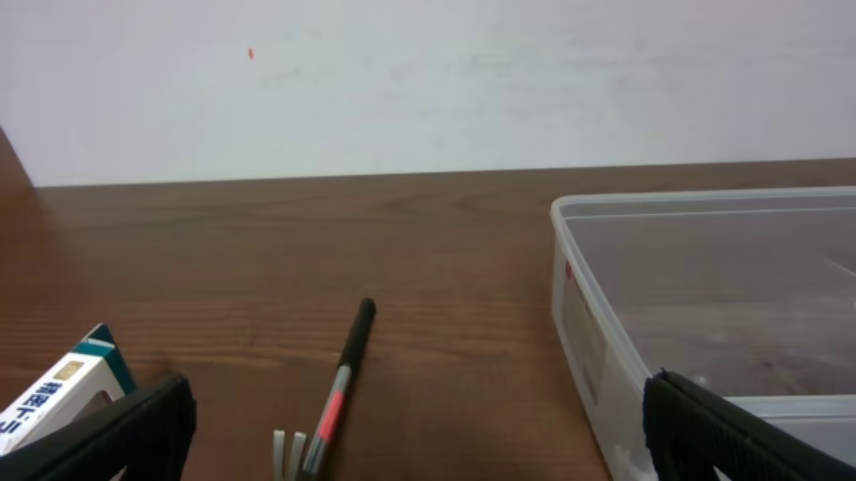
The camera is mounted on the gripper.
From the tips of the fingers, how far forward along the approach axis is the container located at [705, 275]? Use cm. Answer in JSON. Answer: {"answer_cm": 23}
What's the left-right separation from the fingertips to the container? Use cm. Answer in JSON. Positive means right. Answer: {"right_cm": 23}
